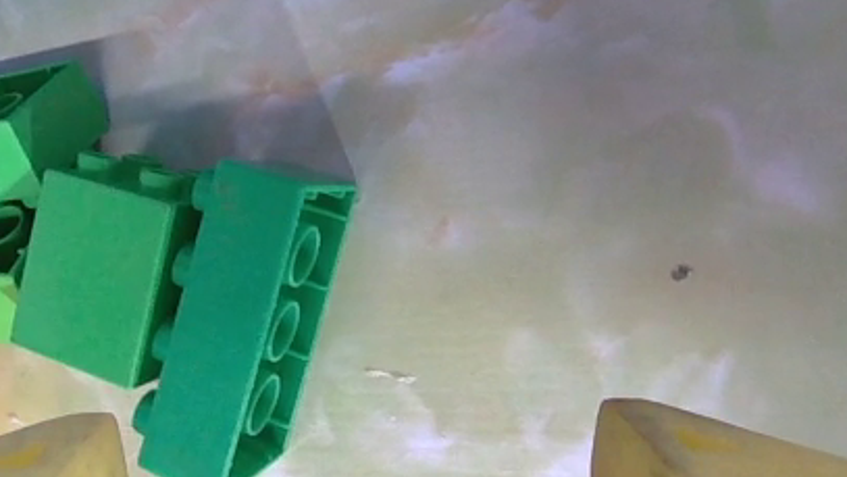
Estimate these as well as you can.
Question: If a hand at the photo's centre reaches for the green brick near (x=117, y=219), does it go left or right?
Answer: left

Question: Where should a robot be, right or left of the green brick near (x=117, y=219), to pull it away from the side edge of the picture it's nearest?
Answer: right

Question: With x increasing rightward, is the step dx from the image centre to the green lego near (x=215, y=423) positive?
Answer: no

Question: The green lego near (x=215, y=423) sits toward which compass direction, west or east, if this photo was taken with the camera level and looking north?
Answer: west

